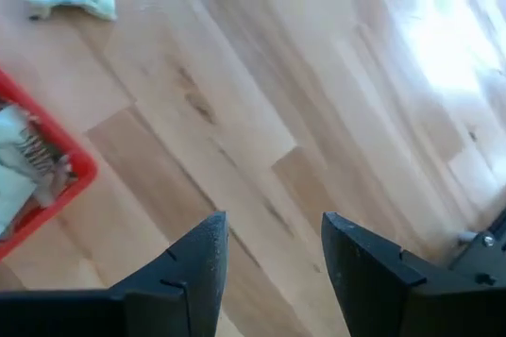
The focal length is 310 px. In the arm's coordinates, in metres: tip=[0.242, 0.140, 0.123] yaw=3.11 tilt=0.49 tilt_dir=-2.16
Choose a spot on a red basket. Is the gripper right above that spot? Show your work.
Red basket: pixel (10, 91)
Going straight down, the gripper lands at: (216, 203)
Error right in the image ≈ -0.117 m
Error up in the image ≈ 0.061 m
Image right, in the arm's axes = (cos(yaw), sin(yaw)) = (cos(3.11), sin(3.11)) = (-1.000, 0.032)
Image up, in the arm's axes = (-sin(yaw), cos(yaw)) = (-0.032, -1.000)
Move = error right * image right + error up * image up = -0.117 * (-1.000, 0.032) + 0.061 * (-0.032, -1.000) = (0.115, -0.065) m
New position = tip + move = (0.242, 0.140) + (0.115, -0.065) = (0.357, 0.075) m
Length of the move = sqrt(0.115^2 + (-0.065)^2) = 0.132 m
Lined up (within 0.02 m)? 0.132 >= 0.02, so no
